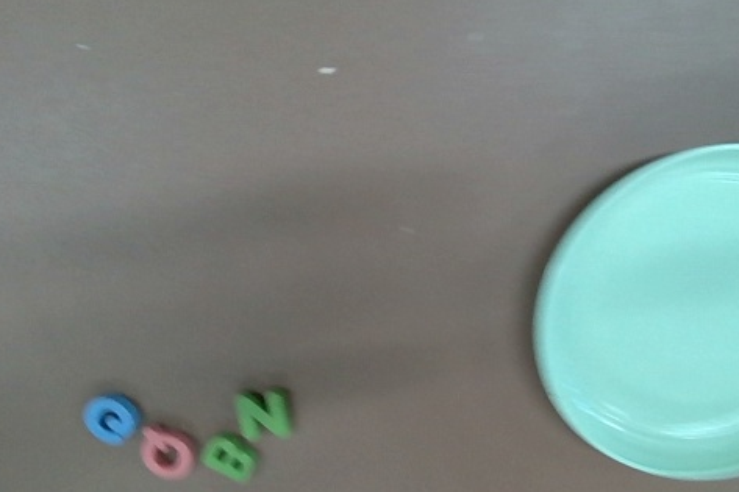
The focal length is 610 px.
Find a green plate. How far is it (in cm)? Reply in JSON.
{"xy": [722, 297], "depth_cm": 35.1}
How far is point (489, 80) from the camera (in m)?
0.33
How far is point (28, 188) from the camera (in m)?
0.35
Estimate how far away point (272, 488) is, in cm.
40.3
